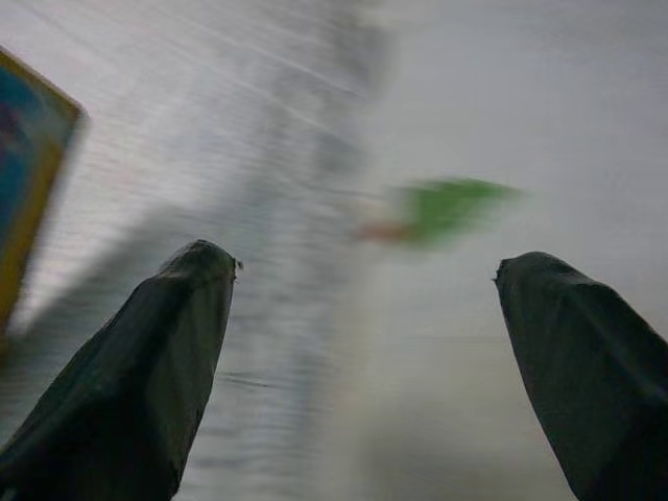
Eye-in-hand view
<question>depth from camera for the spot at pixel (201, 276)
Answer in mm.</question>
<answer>80 mm.</answer>
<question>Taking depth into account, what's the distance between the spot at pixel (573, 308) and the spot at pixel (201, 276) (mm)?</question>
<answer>66 mm.</answer>
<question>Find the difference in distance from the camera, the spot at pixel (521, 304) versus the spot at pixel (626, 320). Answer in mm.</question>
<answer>24 mm.</answer>
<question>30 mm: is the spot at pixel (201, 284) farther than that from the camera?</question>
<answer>Yep.</answer>
